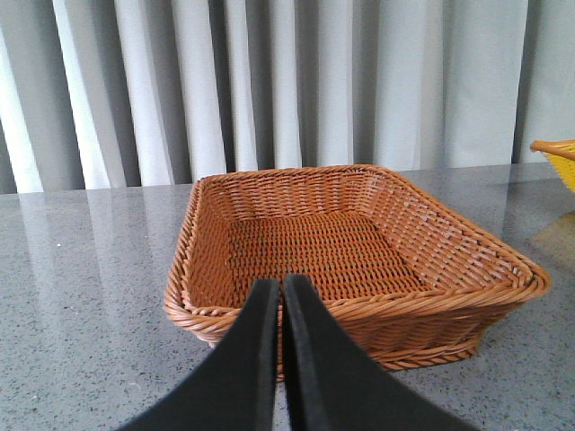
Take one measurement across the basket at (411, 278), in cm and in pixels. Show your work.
Real size ~ 25.6 cm
Edge pixels: (179, 239), (546, 290)
Size in pixels = sqrt((546 - 179)**2 + (290 - 239)**2) = 371 px
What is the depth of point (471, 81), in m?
0.746
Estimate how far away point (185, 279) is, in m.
0.284
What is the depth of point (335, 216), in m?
0.536
